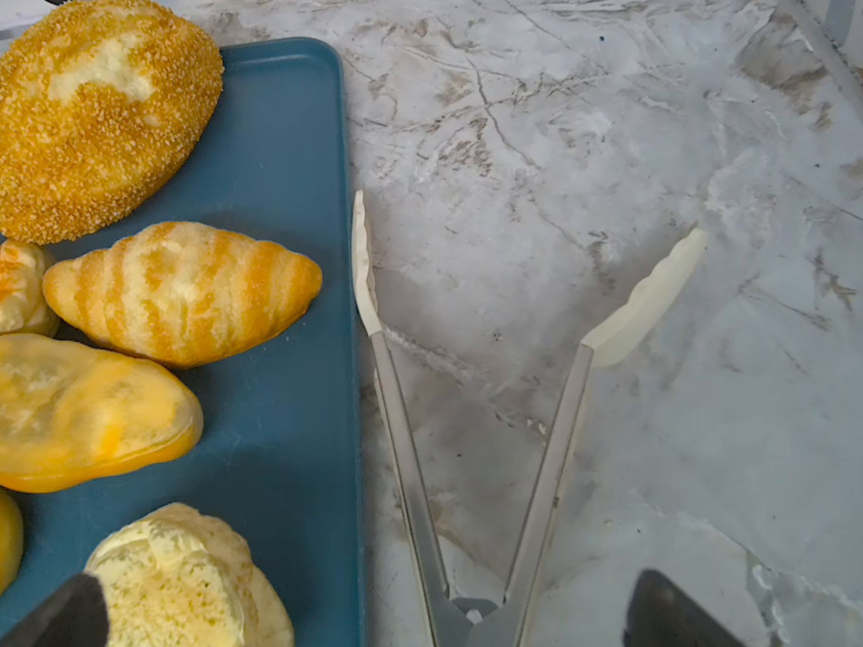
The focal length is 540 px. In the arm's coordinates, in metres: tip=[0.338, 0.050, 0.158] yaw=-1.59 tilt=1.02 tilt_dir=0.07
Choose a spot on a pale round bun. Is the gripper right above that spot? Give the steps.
Pale round bun: at (183, 641)
Spot straight below the gripper: (409, 623)
Error right in the picture: about -0.070 m
Error up in the picture: about -0.005 m
Picture right, in the arm's axes = (cos(yaw), sin(yaw)) = (cos(-1.59), sin(-1.59)) = (-0.019, -1.000)
Picture up, in the arm's axes = (-sin(yaw), cos(yaw)) = (1.000, -0.019)
Move = error right * picture right + error up * picture up = -0.070 * (-0.019, -1.000) + (-0.005) * (1.000, -0.019) = (-0.004, 0.070) m
New position = tip + move = (0.338, 0.050) + (-0.004, 0.070) = (0.334, 0.120) m
Distance to move = sqrt((-0.004)^2 + 0.070^2) = 0.070 m
Lined up (within 0.02 m)? 0.070 >= 0.02, so no
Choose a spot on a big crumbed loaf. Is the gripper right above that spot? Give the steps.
Big crumbed loaf: at (97, 117)
Spot straight below the gripper: (409, 623)
Error right in the picture: about -0.144 m
Error up in the picture: about 0.207 m
Picture right, in the arm's axes = (cos(yaw), sin(yaw)) = (cos(-1.59), sin(-1.59)) = (-0.019, -1.000)
Picture up, in the arm's axes = (-sin(yaw), cos(yaw)) = (1.000, -0.019)
Move = error right * picture right + error up * picture up = -0.144 * (-0.019, -1.000) + 0.207 * (1.000, -0.019) = (0.210, 0.140) m
New position = tip + move = (0.338, 0.050) + (0.210, 0.140) = (0.548, 0.190) m
Distance to move = sqrt(0.210^2 + 0.140^2) = 0.252 m
Lined up (within 0.02 m)? 0.252 >= 0.02, so no
